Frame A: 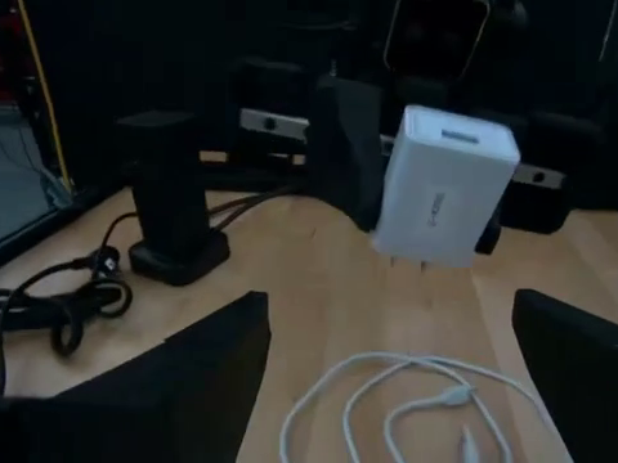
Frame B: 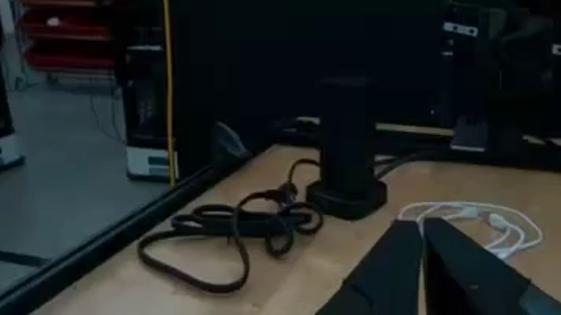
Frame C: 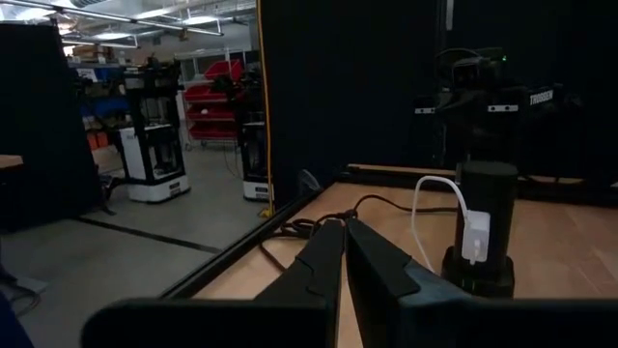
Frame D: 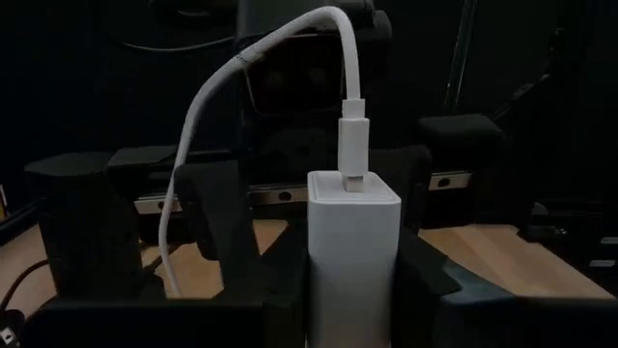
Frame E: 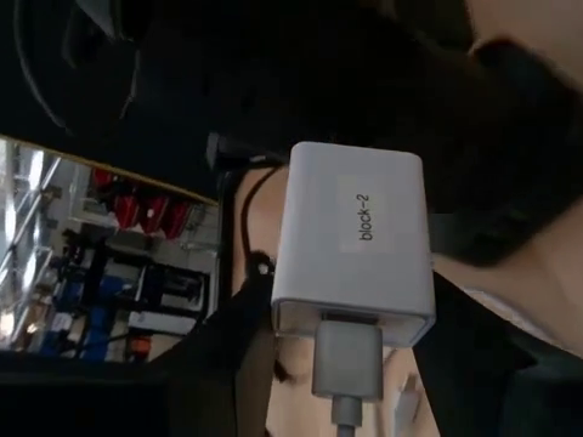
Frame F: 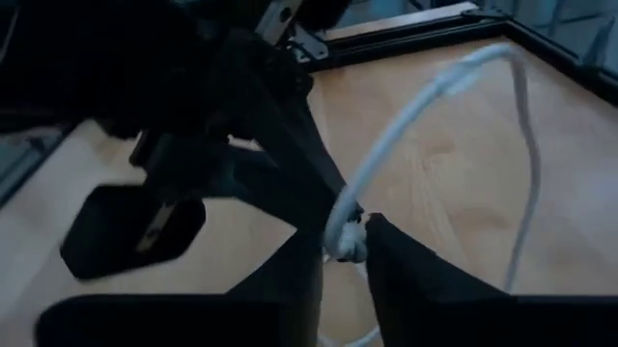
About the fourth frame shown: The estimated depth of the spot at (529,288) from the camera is 354 mm.
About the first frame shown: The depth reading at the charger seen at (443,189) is 132 mm.
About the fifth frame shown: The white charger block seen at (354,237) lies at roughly 89 mm from the camera.
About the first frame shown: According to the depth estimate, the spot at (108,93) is 1202 mm from the camera.
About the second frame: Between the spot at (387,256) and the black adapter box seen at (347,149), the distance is 472 mm.
